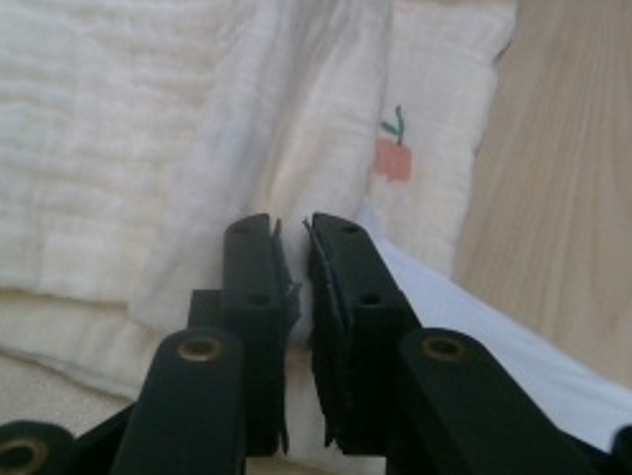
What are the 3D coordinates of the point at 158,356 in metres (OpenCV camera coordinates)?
(-0.020, 0.015, 0.067)

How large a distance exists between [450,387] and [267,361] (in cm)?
2.5

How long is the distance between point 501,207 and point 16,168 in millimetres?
129

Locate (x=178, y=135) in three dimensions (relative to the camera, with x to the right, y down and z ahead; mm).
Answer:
(-31, -23, 122)

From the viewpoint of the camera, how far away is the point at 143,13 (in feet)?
0.48

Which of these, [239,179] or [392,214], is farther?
[392,214]

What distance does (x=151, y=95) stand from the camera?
0.13m

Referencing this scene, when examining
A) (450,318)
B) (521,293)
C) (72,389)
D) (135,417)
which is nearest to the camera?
(135,417)

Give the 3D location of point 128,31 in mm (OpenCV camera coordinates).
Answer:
(-50, -55, 142)

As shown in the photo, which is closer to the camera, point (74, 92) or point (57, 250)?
point (57, 250)

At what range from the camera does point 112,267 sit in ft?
0.32

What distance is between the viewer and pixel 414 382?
0.220 ft

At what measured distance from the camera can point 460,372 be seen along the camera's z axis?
2.70 inches

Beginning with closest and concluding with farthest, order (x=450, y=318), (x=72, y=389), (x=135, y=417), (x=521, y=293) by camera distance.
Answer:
(x=135, y=417), (x=72, y=389), (x=450, y=318), (x=521, y=293)

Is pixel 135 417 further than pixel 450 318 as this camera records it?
No

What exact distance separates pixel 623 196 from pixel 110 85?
152 mm

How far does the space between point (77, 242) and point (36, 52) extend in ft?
0.20

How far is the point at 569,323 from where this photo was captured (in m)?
0.15

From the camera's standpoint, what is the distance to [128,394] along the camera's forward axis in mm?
89

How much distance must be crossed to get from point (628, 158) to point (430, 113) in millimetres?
68

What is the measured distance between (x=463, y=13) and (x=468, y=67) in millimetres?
27

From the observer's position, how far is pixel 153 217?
10.7cm

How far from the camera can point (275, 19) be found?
126 millimetres
